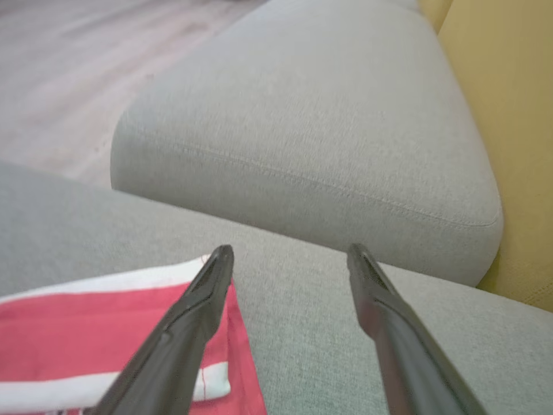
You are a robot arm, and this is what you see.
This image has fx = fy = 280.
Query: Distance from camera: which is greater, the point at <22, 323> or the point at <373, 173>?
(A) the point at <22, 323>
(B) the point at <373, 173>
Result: (B) the point at <373, 173>
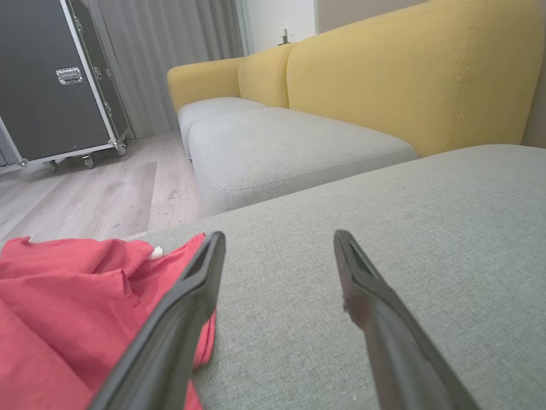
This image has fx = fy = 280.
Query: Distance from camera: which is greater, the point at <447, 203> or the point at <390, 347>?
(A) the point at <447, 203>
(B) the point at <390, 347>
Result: (A) the point at <447, 203>
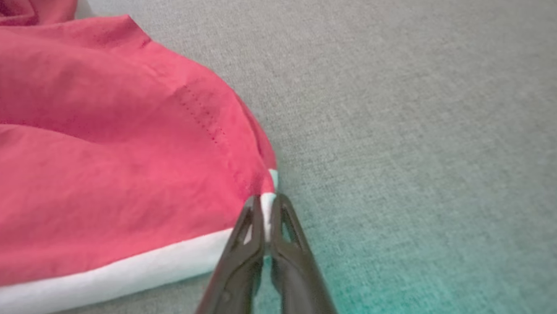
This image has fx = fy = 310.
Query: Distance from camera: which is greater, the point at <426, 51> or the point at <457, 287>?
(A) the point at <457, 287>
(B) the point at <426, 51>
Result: (B) the point at <426, 51>
